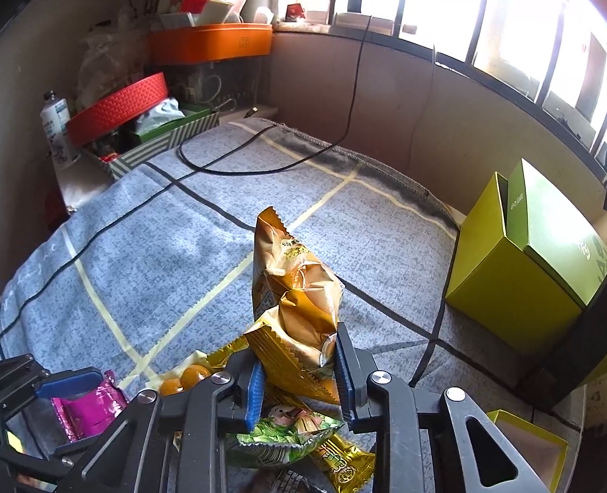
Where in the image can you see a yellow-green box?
(503,281)

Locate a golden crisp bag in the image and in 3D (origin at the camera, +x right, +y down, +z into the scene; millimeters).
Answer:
(295, 281), at (-3, 16, 111)

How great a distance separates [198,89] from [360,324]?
20.33 inches

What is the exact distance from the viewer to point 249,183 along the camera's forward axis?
0.296m

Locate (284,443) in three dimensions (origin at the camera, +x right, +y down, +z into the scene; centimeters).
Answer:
(-0.8, 8.2, 8.1)

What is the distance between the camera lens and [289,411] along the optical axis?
0.104 metres

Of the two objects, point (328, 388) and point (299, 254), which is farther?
point (299, 254)

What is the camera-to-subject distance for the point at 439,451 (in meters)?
0.047

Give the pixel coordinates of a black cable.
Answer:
[259, 172]

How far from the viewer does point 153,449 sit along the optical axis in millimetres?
42

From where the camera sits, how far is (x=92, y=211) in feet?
0.764

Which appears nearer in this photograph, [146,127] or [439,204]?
[439,204]

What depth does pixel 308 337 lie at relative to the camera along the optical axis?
0.094 m

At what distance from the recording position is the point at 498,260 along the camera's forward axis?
156 mm

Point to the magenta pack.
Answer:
(84,407)

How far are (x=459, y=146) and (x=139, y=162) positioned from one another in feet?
1.731

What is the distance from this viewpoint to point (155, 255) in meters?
0.204

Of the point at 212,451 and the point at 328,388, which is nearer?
the point at 212,451

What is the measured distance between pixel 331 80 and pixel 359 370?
0.503m

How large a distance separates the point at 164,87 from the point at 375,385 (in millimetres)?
509

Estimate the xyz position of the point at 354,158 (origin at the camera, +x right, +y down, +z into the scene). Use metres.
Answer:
(0.072, -0.126, 0.337)
